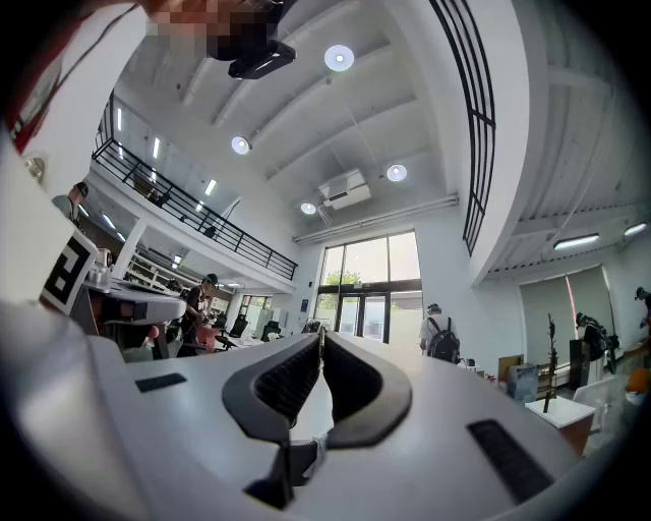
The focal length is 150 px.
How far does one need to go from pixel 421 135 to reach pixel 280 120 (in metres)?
4.185

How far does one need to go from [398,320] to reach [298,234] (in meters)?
5.619

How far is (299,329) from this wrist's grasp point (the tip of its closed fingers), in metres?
5.849

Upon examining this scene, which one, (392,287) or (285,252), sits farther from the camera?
(285,252)

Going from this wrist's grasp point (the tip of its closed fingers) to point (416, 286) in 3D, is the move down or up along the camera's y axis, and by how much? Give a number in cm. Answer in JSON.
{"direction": "down", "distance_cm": 75.6}

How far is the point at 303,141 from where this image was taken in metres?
4.323

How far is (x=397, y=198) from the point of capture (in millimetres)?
5056

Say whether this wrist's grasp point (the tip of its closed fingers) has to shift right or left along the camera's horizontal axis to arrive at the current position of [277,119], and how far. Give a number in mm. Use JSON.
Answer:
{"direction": "left", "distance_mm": 1422}

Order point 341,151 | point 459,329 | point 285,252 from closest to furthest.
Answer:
point 459,329 → point 341,151 → point 285,252

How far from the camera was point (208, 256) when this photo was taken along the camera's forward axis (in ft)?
12.578

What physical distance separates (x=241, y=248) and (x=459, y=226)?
7.065 m

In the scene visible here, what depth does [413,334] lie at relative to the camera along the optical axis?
3.478m

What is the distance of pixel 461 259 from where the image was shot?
3.309 metres

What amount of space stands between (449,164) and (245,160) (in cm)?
676.4

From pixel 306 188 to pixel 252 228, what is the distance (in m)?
2.714

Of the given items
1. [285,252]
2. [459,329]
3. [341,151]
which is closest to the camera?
[459,329]

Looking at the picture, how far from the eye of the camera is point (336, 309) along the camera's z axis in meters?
5.113

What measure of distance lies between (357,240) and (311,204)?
88.27 inches

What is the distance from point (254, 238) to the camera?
521.0 centimetres

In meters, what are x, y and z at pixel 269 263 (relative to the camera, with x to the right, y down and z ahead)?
(-2.191, 0.196, 5.783)

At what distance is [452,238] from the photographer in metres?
3.657

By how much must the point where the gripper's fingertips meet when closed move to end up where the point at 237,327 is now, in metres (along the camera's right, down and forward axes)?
(-2.420, 1.866, 3.597)

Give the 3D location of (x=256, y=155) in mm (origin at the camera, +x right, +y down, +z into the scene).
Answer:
(-2577, -3889, 4873)

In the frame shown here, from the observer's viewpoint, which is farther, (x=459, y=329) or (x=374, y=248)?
(x=374, y=248)

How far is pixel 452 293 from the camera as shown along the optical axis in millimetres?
3162

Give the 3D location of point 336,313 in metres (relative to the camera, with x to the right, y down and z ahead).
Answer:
(0.378, 1.909, 5.038)

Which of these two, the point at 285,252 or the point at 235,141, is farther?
the point at 285,252
